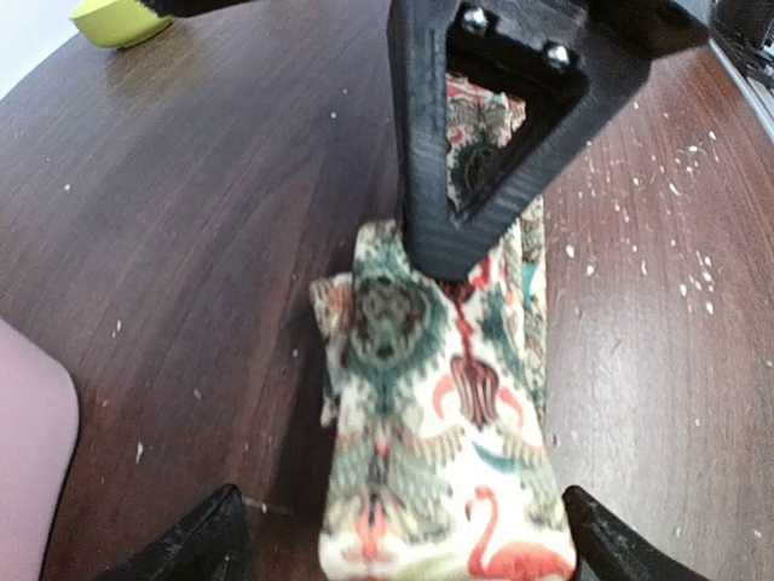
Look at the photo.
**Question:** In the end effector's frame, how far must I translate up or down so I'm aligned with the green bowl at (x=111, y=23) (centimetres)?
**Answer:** You'd move 20.0 cm up.

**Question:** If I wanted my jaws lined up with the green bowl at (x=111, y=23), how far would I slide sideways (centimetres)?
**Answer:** Probably 23.1 cm left.

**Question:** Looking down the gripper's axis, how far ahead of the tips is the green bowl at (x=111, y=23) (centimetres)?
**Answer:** About 22.3 cm, forward only.

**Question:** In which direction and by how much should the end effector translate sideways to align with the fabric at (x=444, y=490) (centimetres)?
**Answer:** Maybe 0.7 cm right.

